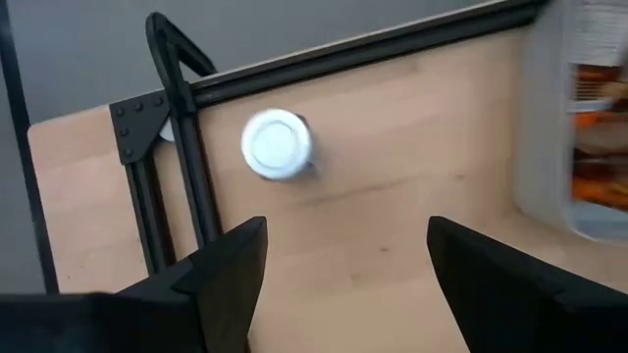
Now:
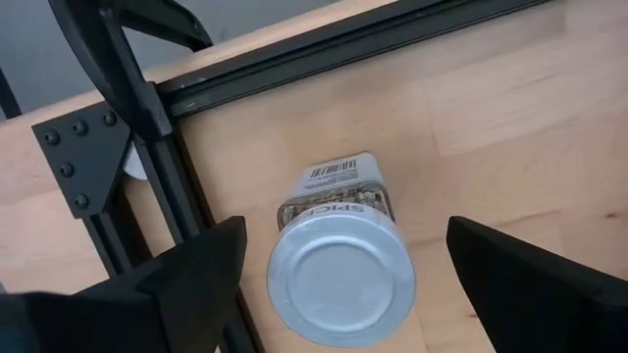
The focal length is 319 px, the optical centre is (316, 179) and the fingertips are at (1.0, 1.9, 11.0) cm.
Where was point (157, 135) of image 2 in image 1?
[186, 111]
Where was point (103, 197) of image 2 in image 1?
[142, 151]
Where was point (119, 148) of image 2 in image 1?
[160, 120]
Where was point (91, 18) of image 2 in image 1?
[164, 46]
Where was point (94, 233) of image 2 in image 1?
[130, 175]
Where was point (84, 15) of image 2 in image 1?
[160, 44]
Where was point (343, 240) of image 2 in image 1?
[279, 119]
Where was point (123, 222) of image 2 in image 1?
[150, 171]
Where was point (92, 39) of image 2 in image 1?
[163, 56]
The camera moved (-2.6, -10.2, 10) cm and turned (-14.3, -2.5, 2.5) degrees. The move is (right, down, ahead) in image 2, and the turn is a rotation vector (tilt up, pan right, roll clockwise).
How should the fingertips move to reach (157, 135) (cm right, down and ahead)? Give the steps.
Match in image 1: (186, 111)
Lens distortion: small
With the camera's turn undone = (186, 111) rotated by (14.3, 2.5, -2.5) degrees = (187, 29)
Shift in y = 29 - 135 = -106 px
Pixels from centre = 29 - 179 = -150 px
Depth = (focal length * move down - pixels from centre * move ahead) / shift = (319 * (-10.2) - (-150) * 10) / (-106) = (-3253.8 - (-1500)) / (-106) = -1753.8 / (-106) = 16.5 cm
Right of the camera = (x - centre x) * depth / focal length = (157 - 316) * 16.5 / 319 = -8.2 cm
Down from the camera = (y - centre y) * depth / focal length = (135 - 179) * 16.5 / 319 = -2.3 cm
Offset = (right, down, depth) - fingertips = (-8.2, -2.3, 16.5) - (1.0, 1.9, 11.0) = (-9.2, -4.2, 5.5) cm
If I closed now, would that point be between the fingertips? no
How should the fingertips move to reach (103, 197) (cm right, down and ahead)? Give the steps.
Match in image 1: (142, 151)
Lens distortion: small
With the camera's turn undone = (142, 151) rotated by (14.3, 2.5, -2.5) degrees = (148, 77)
Shift in y = 77 - 197 = -120 px
Pixels from centre = 77 - 179 = -102 px
Depth = (focal length * move down - pixels from centre * move ahead) / shift = (319 * (-10.2) - (-102) * 10) / (-120) = (-3253.8 - (-1020)) / (-120) = -2233.8 / (-120) = 18.6 cm
Right of the camera ≈ -12.6 cm
Down from the camera ≈ 1.0 cm
Offset = (right, down, depth) - fingertips = (-12.6, 1.0, 18.6) - (1.0, 1.9, 11.0) = (-13.6, -0.9, 7.6) cm
If I closed now, would that point be between the fingertips? no
